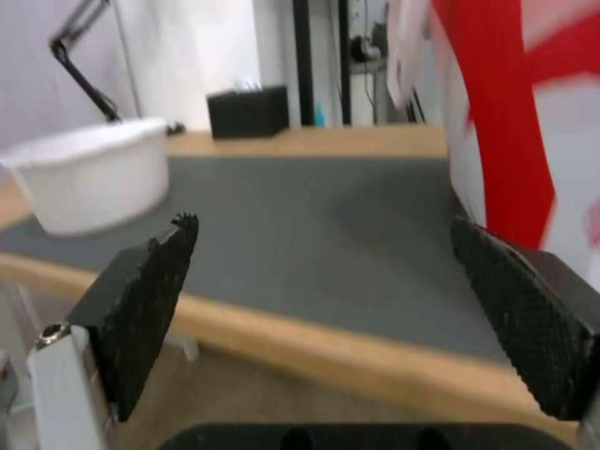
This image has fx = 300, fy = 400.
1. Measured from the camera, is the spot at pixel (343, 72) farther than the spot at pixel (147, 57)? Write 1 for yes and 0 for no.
1
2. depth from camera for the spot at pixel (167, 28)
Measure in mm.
Maybe 956 millimetres.
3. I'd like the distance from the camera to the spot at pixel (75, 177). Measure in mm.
Estimated at 407 millimetres.
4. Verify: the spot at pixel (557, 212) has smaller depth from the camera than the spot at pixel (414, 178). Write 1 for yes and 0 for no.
1
